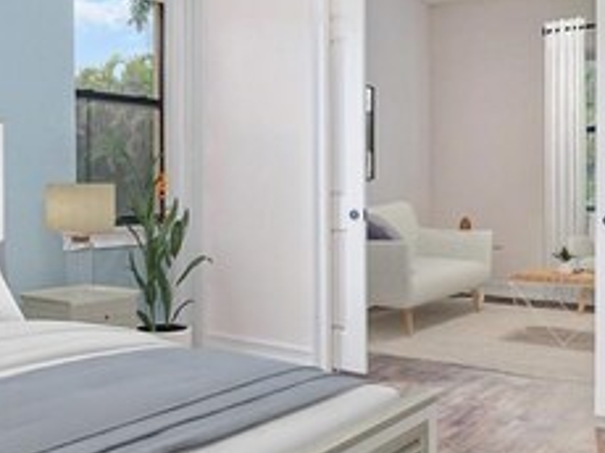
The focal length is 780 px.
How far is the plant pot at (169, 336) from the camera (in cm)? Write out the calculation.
Endpoints: (138, 328), (192, 336)
Real span ≈ 30.6 cm
Span in pixels = √((192 − 138)² + (336 − 328)²) = 55 px
Distance from the camera = focal length × real span / span in pixels = 780 × 30.6 / 55 = 434.0 cm
